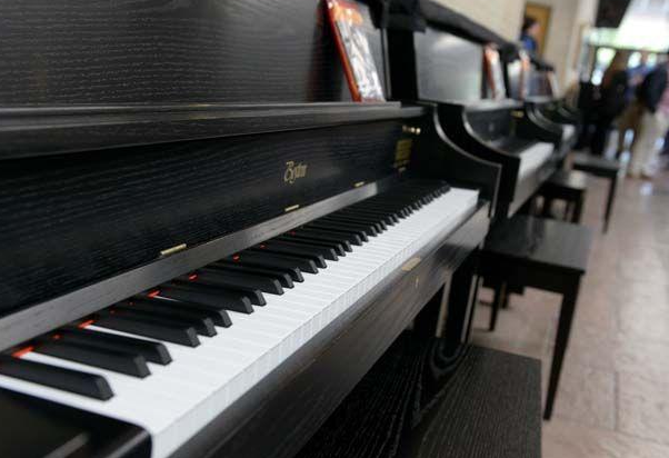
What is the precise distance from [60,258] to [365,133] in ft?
3.47

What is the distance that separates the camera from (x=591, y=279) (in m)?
3.96

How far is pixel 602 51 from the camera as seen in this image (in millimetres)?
17586

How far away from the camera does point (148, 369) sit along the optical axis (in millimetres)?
638

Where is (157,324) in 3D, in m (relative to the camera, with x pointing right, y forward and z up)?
(-0.21, 0.74, -0.11)

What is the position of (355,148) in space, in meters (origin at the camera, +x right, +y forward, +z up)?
(0.05, 1.63, 0.21)

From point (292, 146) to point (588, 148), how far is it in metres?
10.9

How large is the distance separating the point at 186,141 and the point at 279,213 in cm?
34

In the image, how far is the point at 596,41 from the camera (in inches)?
655

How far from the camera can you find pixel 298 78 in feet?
4.73

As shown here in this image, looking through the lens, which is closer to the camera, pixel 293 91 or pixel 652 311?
pixel 293 91

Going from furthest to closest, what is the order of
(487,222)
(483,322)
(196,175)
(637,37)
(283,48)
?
(637,37), (483,322), (487,222), (283,48), (196,175)

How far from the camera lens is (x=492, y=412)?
1.30m

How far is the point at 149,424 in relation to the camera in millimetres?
557

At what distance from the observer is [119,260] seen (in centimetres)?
84

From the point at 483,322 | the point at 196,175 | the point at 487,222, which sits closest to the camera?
the point at 196,175

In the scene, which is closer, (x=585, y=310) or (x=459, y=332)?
(x=459, y=332)

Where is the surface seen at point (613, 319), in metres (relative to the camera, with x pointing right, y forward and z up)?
(1.47, 3.31, -0.48)

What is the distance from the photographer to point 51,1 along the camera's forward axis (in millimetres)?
802

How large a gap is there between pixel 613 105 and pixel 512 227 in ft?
26.1

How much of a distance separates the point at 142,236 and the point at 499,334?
7.87ft

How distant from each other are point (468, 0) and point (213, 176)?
3694 millimetres

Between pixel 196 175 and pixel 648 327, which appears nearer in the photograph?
pixel 196 175
